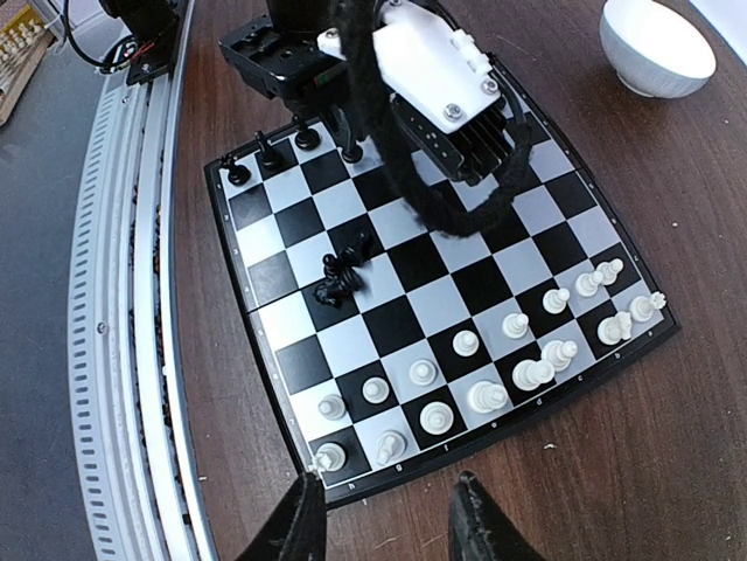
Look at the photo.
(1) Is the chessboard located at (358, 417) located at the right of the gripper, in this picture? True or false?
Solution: False
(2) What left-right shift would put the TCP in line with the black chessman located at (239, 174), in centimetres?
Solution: Left 11.2 cm
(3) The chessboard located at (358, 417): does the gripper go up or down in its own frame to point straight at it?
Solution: Down
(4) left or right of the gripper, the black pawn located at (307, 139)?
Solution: Left
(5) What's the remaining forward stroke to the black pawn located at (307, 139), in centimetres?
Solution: 24.9 cm
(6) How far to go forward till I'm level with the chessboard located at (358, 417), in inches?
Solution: 4.6 in
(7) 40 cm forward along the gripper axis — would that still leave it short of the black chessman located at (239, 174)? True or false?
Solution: False
